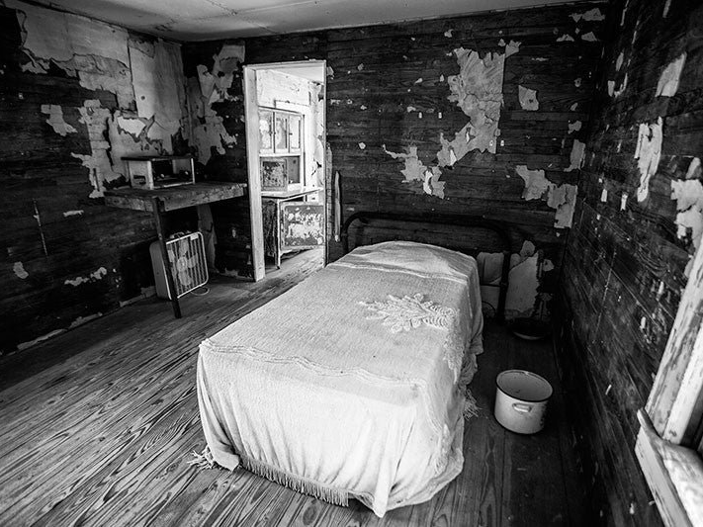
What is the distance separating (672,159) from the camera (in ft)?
4.16

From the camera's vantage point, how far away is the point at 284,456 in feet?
5.61

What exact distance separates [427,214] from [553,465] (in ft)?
6.97

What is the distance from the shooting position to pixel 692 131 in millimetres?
1149

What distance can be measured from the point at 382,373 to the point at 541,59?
8.66ft

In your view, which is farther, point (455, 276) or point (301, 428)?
point (455, 276)

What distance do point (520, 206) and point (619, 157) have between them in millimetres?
1191

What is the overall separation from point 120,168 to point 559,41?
12.4 ft

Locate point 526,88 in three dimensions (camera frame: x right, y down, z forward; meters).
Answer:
(1.35, -1.34, 2.86)

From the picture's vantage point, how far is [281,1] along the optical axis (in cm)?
269

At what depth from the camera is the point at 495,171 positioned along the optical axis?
310 centimetres

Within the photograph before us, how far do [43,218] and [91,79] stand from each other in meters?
1.23

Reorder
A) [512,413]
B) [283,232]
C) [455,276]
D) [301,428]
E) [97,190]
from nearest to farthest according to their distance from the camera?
1. [301,428]
2. [512,413]
3. [455,276]
4. [97,190]
5. [283,232]

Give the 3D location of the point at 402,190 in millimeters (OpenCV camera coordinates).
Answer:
(473, -665, 3429)

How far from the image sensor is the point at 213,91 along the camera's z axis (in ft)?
13.1

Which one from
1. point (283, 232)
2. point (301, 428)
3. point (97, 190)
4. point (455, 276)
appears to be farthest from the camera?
point (283, 232)

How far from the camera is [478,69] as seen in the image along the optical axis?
2.95 m

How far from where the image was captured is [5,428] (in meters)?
2.15

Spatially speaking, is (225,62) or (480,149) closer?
(480,149)

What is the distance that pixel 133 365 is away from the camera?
2.72 m

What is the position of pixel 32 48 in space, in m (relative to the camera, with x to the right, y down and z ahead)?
(-2.32, -1.56, 2.82)

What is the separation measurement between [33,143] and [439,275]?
3.17m

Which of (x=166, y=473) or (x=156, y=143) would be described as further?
(x=156, y=143)
